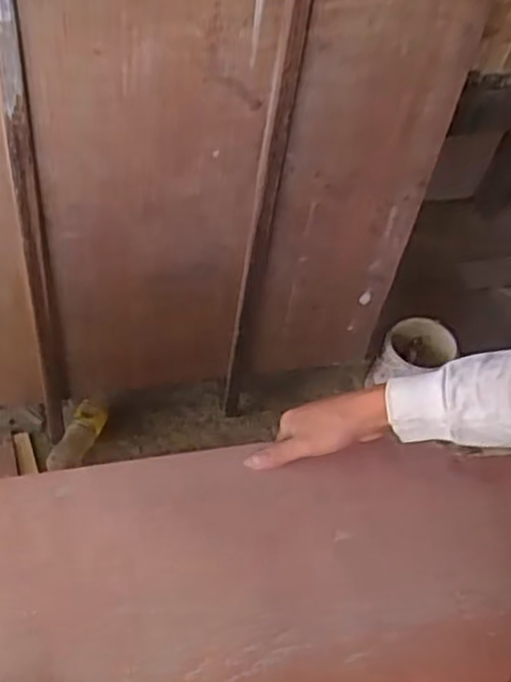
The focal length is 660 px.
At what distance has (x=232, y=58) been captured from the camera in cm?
132.0

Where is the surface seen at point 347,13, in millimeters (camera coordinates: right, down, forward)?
(130, -501, 1329)

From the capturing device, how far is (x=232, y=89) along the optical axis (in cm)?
135.3

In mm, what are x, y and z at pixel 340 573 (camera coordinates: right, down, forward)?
(87, 232, 649)

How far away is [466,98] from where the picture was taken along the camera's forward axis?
160.7cm

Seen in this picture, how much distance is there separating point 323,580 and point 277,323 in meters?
1.112

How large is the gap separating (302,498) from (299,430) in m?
0.071

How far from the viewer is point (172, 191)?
4.647ft

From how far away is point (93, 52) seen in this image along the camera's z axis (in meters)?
1.238

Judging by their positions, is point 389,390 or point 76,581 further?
point 389,390

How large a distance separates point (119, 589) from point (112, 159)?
3.103 ft

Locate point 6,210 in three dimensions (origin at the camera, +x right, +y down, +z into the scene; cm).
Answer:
(-48.4, -23.9, 133.3)

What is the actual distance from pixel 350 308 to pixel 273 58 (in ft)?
2.034

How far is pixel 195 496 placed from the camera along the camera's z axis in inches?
26.47

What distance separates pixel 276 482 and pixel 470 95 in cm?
115.3

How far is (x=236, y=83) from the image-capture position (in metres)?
1.349

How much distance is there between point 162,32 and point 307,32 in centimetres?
24.1

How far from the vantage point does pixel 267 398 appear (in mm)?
1893

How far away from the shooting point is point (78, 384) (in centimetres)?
166.1
